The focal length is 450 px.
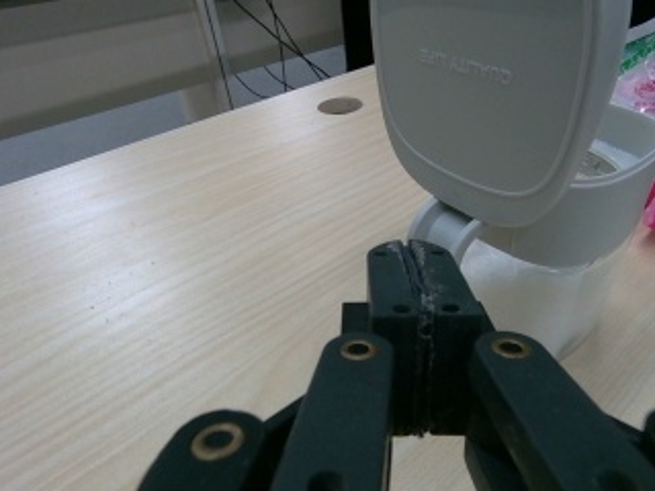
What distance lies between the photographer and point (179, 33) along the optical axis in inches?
56.08

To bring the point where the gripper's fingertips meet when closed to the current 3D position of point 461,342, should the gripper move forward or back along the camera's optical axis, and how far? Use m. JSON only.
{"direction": "back", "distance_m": 0.033}

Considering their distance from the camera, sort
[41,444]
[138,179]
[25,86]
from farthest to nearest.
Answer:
[25,86], [138,179], [41,444]

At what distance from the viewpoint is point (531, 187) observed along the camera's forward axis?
119mm

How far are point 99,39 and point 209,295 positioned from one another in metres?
1.339

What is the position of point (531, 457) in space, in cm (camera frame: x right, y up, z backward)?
(2.4, -2.5, -5.1)

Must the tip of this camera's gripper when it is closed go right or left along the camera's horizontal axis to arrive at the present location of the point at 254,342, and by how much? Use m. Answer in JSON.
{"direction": "left", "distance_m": 0.058}

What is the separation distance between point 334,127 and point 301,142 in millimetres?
40

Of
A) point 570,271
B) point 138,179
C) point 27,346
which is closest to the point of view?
point 570,271

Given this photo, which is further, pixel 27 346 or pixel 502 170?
pixel 27 346

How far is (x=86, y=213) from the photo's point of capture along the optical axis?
356 millimetres

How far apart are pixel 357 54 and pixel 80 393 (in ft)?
4.605

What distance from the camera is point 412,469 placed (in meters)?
0.174

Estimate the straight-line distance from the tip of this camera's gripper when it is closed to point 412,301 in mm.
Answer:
29

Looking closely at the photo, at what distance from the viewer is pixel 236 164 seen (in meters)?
0.397

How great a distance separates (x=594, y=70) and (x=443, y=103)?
0.046m

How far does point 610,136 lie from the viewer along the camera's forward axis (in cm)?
17.7

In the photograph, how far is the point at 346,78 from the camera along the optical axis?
1.787 ft

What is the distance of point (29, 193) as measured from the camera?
39.3 cm

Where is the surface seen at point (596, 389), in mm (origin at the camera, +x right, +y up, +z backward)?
(121, -65, -187)

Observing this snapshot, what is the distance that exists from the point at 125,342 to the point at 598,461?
0.245 metres

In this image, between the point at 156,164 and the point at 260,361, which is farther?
the point at 156,164

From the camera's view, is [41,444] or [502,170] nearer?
[502,170]

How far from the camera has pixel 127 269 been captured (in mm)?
298

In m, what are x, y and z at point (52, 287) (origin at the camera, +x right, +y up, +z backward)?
(-0.169, -0.026, -0.291)

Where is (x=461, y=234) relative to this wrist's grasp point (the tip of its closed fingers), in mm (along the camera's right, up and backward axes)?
(25, 11, -34)

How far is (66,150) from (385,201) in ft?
6.495
